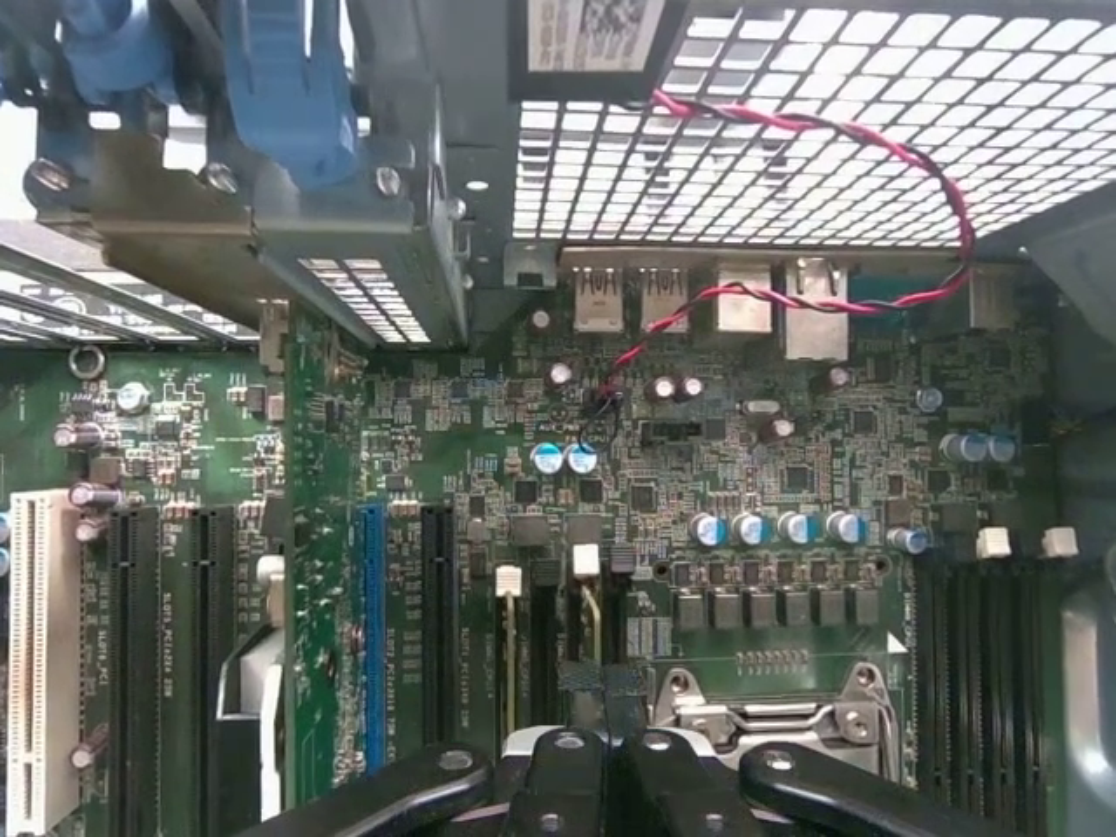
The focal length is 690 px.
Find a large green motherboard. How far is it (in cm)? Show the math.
Pixel: (482, 558)
Opposite edges: (83, 559), (1033, 553)
Span in pixels = sqrt((1033 - 83)^2 + (559 - 553)^2) = 950 px
True span ≈ 26.1 cm
Depth = focal length * true span / span in pixels = 690 * 26.1 / 950 = 19.0 cm
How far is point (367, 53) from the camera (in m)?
0.079
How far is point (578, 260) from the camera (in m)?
0.172
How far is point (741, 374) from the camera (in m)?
0.202
